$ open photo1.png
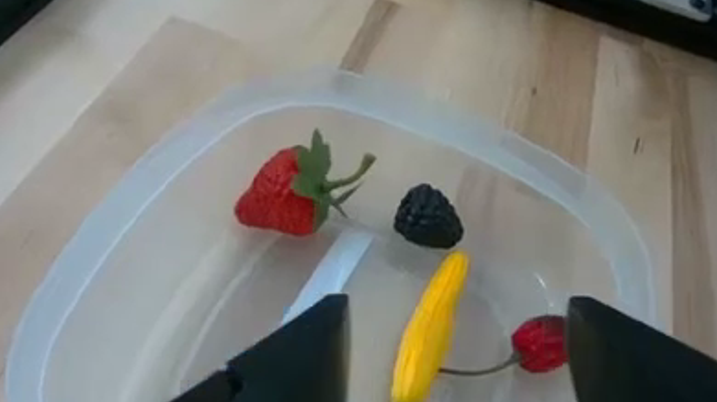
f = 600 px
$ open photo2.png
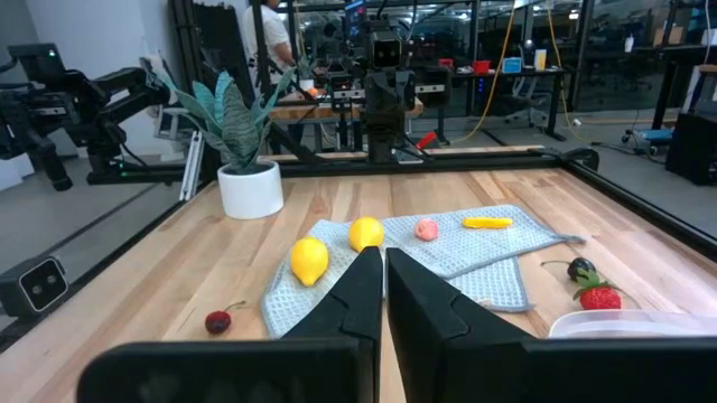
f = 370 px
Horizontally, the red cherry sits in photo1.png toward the right.
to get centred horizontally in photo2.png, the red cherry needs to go right.
